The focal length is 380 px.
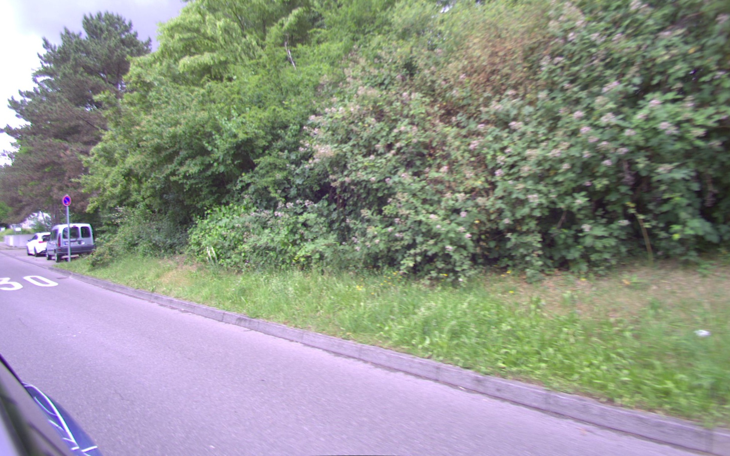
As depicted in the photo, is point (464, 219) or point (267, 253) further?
point (267, 253)

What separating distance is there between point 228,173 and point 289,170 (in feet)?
7.23

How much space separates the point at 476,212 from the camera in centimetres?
531

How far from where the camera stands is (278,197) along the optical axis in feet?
27.2

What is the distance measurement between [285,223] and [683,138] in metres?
6.27

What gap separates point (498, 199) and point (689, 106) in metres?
2.15

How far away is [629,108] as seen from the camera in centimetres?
458

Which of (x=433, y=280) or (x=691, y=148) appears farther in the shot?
(x=433, y=280)

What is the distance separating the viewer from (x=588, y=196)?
473 centimetres

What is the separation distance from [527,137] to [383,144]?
2.32 metres

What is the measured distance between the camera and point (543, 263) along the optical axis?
4.83 meters

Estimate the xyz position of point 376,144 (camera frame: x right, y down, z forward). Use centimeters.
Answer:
(30, -140, 662)

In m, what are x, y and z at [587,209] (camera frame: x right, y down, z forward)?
(2.91, -0.21, 4.83)

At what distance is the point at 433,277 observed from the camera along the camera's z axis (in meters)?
5.67

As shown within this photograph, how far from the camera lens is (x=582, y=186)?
480 centimetres

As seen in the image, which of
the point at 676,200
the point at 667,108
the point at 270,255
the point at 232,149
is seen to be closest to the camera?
the point at 667,108

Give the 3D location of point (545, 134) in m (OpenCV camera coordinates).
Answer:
(2.58, -1.24, 5.25)

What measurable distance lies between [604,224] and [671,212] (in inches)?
28.8

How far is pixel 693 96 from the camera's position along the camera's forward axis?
14.0ft

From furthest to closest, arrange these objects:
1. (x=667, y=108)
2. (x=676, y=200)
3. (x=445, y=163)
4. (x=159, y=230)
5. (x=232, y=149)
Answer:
(x=159, y=230)
(x=232, y=149)
(x=445, y=163)
(x=676, y=200)
(x=667, y=108)

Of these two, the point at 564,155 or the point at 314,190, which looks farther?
the point at 314,190

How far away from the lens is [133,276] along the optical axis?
1044 cm

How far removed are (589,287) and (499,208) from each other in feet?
4.87
